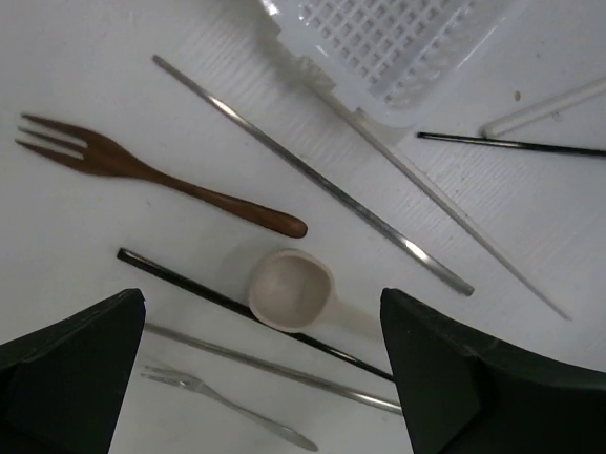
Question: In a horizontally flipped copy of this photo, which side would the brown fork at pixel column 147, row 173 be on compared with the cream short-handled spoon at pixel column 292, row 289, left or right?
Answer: Right.

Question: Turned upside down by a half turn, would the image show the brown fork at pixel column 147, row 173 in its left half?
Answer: No.

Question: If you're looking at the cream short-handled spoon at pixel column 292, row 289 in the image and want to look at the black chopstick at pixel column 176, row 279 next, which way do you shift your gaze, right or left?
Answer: Left.

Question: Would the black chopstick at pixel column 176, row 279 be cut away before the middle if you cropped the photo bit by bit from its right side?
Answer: No.

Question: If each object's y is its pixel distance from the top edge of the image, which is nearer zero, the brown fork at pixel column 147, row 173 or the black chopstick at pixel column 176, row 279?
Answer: The brown fork.

